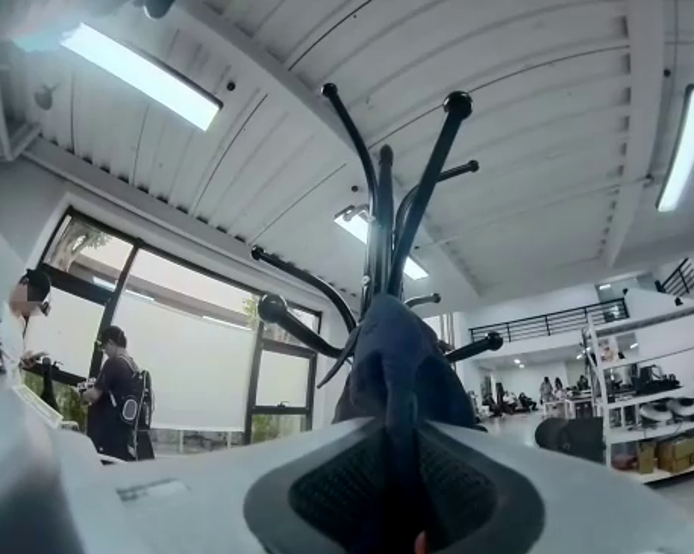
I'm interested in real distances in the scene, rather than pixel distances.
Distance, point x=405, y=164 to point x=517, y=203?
106 cm
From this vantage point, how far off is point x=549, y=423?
64 cm
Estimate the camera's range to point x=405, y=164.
159 cm
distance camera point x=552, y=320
404 cm
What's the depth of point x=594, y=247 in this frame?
173 cm
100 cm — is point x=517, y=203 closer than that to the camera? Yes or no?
no
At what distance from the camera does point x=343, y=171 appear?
173 cm
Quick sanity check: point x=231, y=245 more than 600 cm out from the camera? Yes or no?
no
